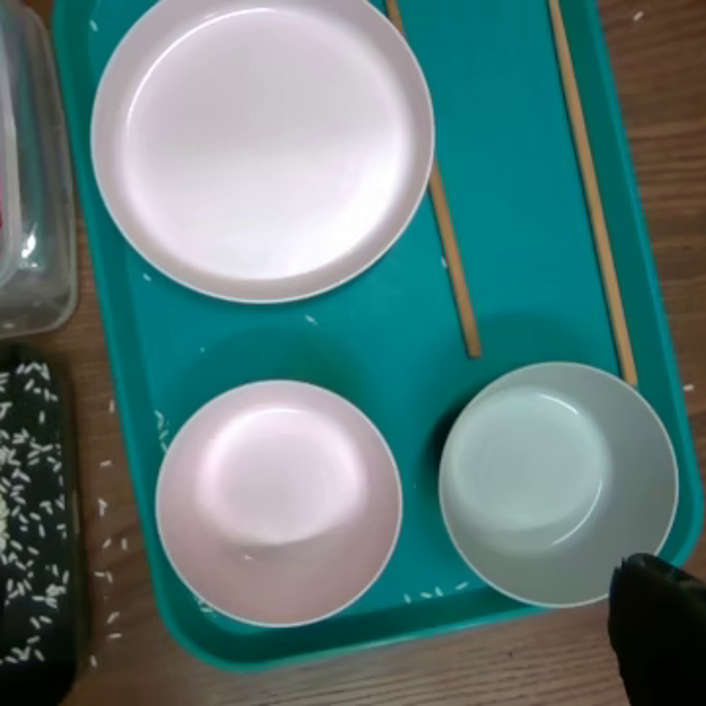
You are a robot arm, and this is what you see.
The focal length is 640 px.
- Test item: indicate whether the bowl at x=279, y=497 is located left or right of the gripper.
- left
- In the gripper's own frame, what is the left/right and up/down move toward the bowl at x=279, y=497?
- 1.6 cm left; 14.8 cm down
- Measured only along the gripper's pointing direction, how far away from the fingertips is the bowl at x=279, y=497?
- approximately 20.5 cm
